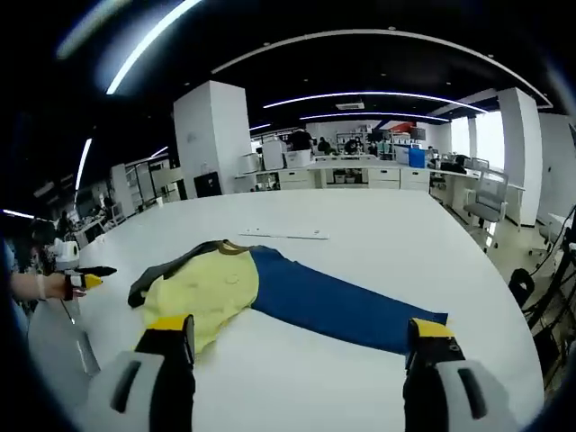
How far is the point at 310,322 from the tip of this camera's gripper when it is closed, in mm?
154

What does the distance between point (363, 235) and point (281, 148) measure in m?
2.176

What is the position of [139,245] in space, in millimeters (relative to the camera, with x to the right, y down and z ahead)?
(-710, 61, 631)

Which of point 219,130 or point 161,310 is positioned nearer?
point 161,310

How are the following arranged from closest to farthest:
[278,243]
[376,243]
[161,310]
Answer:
1. [161,310]
2. [376,243]
3. [278,243]

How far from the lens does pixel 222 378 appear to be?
0.177 metres

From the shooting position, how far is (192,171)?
2.764m

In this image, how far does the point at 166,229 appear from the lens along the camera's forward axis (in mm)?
760

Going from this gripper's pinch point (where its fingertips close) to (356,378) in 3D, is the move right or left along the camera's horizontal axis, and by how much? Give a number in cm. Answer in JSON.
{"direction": "right", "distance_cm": 5.6}

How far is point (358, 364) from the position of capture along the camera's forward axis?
17.6cm

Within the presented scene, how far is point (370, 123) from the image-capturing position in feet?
16.967

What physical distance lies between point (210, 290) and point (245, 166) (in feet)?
8.654

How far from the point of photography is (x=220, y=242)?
531mm

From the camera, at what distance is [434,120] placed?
425.0 cm

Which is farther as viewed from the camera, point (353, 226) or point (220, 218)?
point (220, 218)

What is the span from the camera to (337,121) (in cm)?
545.2

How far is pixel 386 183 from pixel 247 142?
2458 mm

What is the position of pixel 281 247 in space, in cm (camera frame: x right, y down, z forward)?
(-4.2, 4.3, 49.0)

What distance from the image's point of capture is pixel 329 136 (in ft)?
18.825

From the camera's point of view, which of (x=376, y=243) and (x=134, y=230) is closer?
(x=376, y=243)

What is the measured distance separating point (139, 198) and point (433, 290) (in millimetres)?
6673

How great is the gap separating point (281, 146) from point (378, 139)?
13.009ft

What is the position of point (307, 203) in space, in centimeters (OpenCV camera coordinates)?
(4.2, -11.8, 80.8)

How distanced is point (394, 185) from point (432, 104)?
15.535 feet

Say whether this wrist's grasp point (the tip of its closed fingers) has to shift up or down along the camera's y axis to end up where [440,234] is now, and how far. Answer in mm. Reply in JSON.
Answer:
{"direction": "up", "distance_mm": 47}

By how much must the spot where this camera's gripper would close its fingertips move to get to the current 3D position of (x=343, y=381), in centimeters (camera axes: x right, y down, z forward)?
(4.0, 11.3, 3.3)

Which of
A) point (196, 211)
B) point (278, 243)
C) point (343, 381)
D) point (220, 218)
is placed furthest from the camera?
point (196, 211)
